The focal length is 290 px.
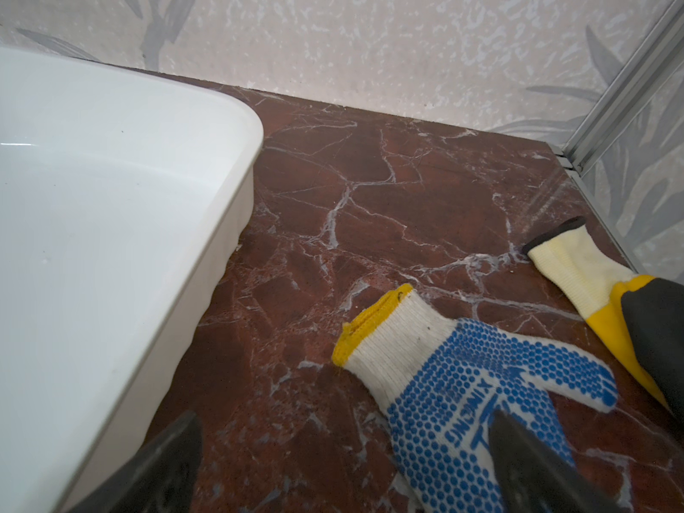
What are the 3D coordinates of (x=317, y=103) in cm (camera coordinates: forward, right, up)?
(36.8, -3.0, 18.1)

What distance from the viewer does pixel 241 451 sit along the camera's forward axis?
142mm

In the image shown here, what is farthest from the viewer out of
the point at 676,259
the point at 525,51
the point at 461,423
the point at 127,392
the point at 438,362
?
the point at 525,51

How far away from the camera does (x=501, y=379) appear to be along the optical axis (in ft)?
0.552

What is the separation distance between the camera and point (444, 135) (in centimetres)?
36.3

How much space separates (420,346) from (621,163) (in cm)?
40.6

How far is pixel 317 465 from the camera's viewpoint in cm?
14.3

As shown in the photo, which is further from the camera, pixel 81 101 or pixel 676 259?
pixel 676 259

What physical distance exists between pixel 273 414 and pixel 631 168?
487 mm

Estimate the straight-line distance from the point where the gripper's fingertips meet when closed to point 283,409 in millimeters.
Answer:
73

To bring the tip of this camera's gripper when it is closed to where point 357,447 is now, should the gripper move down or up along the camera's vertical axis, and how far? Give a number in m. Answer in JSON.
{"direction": "down", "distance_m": 0.041}

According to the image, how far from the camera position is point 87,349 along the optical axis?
0.156m

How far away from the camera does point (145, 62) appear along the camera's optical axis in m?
0.389

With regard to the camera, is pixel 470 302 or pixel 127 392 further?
pixel 470 302

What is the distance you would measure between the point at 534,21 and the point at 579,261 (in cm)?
28.0

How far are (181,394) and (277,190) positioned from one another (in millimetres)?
164

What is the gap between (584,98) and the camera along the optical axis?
38.4cm

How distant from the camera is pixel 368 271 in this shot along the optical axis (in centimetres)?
21.8

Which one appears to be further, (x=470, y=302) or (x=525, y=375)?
(x=470, y=302)

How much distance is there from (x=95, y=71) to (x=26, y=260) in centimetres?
13.1

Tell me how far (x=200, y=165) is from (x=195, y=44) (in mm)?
238

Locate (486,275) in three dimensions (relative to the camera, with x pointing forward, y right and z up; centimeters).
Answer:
(23.2, 11.7, -1.5)

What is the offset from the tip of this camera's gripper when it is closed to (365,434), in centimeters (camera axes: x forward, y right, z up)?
(5.9, 1.2, -3.8)

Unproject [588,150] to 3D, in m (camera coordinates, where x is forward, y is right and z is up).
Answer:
(0.405, 0.348, 0.139)

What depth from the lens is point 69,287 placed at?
0.176m

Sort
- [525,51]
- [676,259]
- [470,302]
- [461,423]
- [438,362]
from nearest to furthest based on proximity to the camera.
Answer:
[461,423], [438,362], [470,302], [676,259], [525,51]

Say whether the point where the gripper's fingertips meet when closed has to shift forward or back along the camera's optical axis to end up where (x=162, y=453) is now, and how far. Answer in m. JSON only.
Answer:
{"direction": "back", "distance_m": 0.019}
